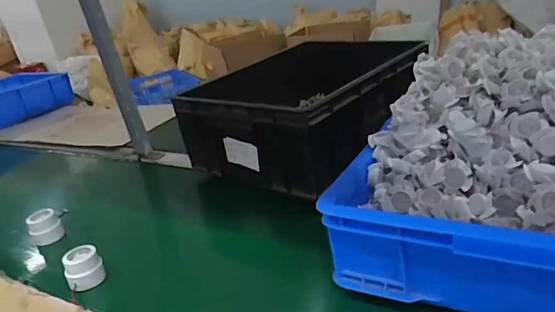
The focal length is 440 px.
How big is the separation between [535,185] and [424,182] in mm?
122

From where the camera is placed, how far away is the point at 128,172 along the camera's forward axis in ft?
3.656

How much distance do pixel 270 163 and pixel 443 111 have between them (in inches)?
11.81

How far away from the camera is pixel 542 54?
0.608 m

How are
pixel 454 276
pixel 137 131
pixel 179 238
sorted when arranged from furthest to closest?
pixel 179 238 > pixel 137 131 > pixel 454 276

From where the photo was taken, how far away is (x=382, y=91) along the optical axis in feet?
2.735

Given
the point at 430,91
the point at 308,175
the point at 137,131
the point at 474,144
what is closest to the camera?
the point at 474,144

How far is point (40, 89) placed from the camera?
5.174ft

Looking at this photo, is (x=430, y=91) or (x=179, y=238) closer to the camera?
(x=430, y=91)

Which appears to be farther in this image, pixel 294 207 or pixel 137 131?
pixel 137 131

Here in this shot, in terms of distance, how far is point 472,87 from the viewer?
2.025 ft

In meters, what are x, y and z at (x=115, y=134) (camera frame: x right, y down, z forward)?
(-0.490, -0.066, 1.315)

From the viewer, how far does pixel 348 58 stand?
3.761ft

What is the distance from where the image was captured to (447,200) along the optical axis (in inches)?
20.60

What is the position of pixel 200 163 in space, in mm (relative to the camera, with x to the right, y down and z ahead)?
(-159, 16, 897)

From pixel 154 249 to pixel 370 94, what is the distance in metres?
0.696

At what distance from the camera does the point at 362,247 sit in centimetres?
50.7

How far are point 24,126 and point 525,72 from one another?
159.2 centimetres

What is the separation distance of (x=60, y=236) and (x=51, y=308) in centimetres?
22.1

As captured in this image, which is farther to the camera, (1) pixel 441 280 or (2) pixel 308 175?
(2) pixel 308 175

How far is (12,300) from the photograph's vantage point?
2.061 ft

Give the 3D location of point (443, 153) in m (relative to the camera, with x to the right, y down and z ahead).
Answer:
(0.222, -0.004, 0.583)

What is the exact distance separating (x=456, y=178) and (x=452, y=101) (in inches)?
4.66
